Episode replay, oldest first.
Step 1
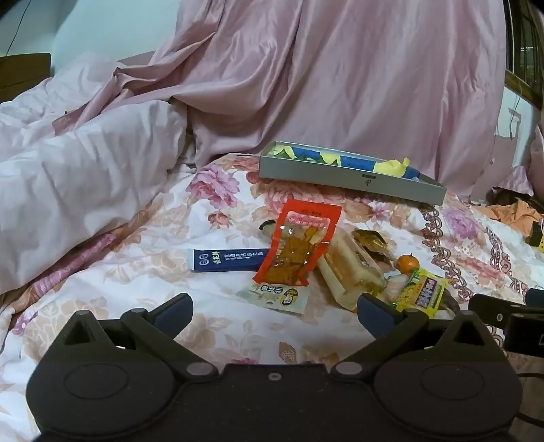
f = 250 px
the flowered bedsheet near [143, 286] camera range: 10 in
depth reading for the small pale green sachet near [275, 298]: 11 in
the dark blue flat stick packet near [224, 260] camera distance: 12 in
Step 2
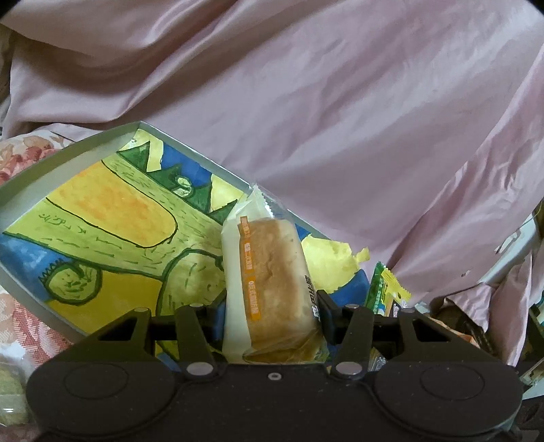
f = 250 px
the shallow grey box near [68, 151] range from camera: 6 in
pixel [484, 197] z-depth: 17 in
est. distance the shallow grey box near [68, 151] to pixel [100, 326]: 6 in
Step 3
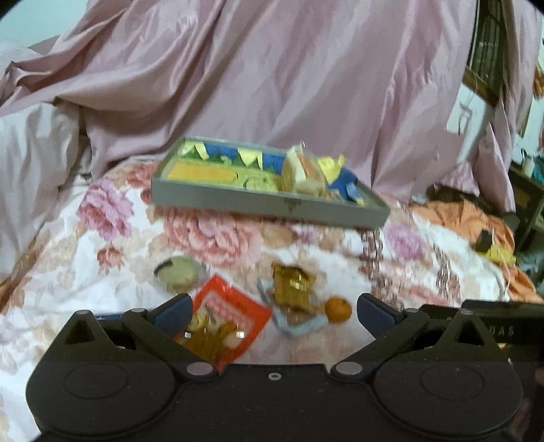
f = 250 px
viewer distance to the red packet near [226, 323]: 10 in
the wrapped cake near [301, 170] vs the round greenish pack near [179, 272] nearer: the round greenish pack
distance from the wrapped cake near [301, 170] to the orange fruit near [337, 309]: 8 in
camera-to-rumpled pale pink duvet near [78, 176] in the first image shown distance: 9 in
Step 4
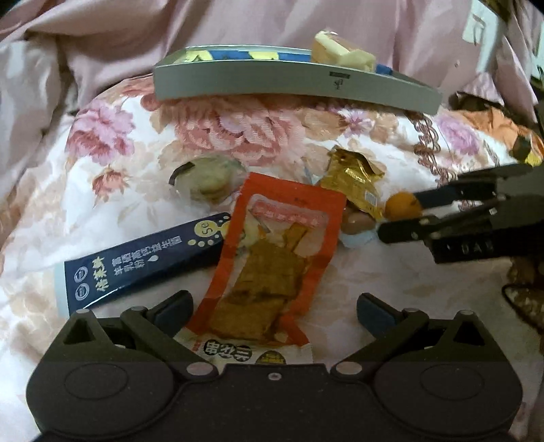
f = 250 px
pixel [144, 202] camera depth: 8 in
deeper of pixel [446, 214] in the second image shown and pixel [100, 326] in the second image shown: pixel [446, 214] in the second image shown
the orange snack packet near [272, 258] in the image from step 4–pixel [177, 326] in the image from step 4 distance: 3 in
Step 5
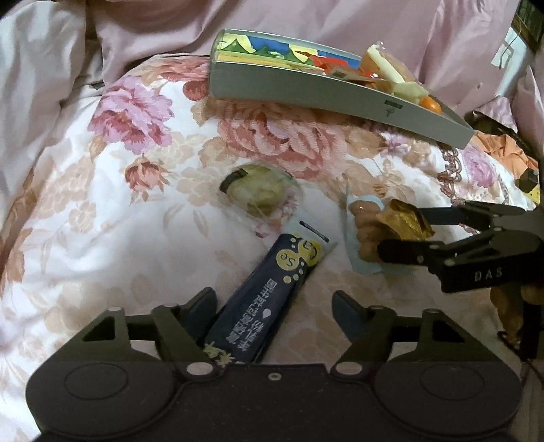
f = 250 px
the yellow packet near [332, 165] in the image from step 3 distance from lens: 22 in
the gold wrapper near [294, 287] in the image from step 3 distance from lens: 12 in
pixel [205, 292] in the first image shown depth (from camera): 10 in
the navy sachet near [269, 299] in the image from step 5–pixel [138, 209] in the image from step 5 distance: 5 in
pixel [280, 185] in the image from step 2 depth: 17 in
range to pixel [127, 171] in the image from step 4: 9 in
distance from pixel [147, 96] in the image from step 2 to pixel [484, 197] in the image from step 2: 26 in
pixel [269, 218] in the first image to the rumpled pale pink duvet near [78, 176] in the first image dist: 12 in
